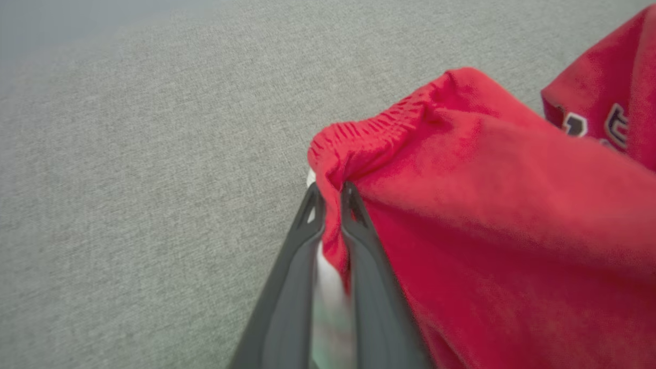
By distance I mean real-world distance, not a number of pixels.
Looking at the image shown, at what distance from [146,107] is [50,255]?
92 millimetres

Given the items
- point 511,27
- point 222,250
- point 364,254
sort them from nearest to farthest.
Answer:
point 364,254, point 222,250, point 511,27

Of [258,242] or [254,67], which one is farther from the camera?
[254,67]

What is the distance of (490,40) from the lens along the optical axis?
185 mm

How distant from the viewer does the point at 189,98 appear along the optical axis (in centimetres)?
15.7

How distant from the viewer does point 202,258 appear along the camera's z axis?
112mm

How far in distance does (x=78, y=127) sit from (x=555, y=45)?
0.327m

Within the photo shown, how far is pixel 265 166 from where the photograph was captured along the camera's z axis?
133 mm

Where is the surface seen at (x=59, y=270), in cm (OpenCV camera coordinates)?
(-11.7, 3.8, 11.0)

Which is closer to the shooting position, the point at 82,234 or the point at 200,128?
the point at 82,234

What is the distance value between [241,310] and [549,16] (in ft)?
1.004

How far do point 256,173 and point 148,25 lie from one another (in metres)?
0.190

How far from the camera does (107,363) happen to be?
95mm

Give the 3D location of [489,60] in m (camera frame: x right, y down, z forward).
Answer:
(0.109, -0.084, 0.172)

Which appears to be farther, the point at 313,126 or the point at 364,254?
the point at 313,126

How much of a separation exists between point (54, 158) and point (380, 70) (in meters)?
0.198

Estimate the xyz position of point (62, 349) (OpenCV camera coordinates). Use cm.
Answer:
(-10.3, 6.4, 9.6)

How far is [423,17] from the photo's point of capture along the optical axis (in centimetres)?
19.9

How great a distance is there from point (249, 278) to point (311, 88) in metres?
0.113

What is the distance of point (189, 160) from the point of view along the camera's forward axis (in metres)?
0.135

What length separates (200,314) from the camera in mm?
102

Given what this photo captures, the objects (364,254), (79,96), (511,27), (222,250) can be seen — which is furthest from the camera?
(511,27)

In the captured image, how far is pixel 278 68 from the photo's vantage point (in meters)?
0.170
